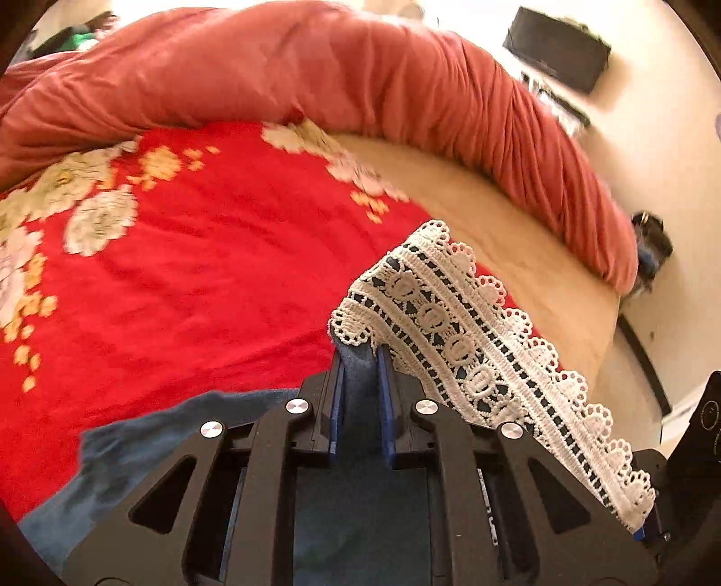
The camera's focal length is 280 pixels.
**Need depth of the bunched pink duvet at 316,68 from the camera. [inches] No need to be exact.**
16

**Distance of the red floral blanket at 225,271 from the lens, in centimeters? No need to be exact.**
23

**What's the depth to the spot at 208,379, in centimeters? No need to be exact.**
16

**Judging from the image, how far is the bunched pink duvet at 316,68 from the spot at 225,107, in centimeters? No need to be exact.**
19

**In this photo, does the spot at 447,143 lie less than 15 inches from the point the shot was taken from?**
no

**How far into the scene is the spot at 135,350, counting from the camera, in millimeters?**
155

